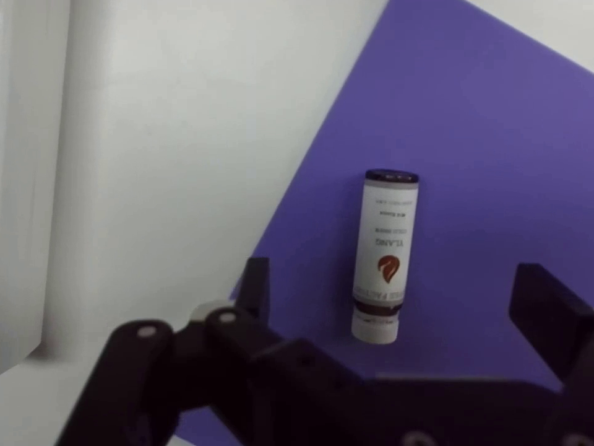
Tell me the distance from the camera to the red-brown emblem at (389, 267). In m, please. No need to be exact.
0.20
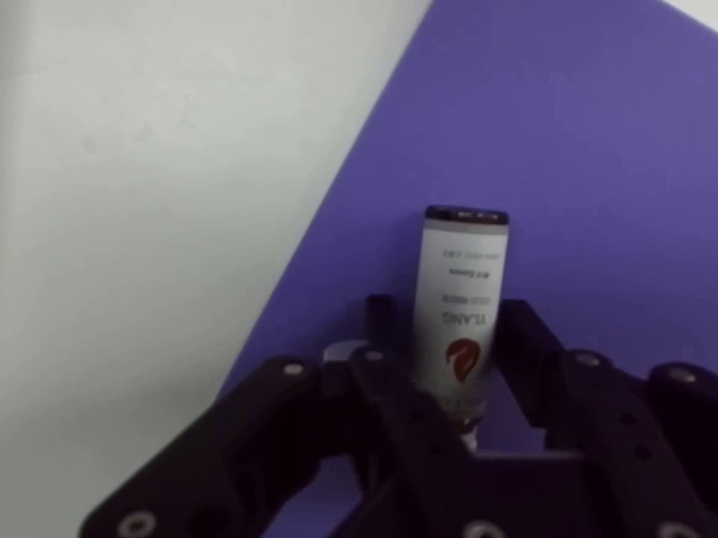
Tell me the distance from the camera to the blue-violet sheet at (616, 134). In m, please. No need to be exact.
0.16
